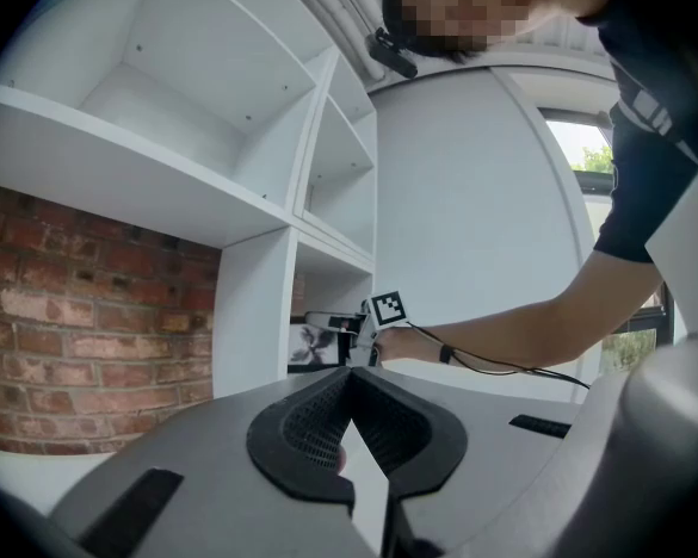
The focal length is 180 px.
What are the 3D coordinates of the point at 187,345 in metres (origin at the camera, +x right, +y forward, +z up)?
(-0.375, 0.318, -0.156)

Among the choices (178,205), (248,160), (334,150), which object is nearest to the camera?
(178,205)

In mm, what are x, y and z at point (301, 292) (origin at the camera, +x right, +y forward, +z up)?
(-153, 565, -44)

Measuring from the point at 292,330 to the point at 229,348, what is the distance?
0.424ft

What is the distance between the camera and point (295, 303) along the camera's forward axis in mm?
569

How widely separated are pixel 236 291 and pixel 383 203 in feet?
2.500

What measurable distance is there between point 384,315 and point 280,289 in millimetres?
193

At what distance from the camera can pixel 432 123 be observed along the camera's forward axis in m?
0.741

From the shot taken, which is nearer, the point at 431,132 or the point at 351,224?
the point at 351,224

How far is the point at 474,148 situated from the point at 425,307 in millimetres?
752

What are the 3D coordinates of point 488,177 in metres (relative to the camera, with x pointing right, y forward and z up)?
(0.580, 0.584, 0.420)

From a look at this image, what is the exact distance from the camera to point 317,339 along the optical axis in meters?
0.364

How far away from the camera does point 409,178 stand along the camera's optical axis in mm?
770

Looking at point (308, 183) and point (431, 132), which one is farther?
point (431, 132)

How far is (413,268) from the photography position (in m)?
0.703

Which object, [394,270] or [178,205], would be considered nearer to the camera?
[178,205]

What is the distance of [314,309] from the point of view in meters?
0.527

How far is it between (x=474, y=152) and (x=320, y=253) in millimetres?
876

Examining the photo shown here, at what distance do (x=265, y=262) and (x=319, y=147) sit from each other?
1.299 feet

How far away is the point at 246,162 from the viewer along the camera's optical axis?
31.1 cm

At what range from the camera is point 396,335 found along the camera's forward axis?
324 millimetres

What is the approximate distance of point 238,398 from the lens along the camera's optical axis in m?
0.063

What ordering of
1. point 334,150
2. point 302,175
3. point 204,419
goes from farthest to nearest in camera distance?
1. point 334,150
2. point 302,175
3. point 204,419
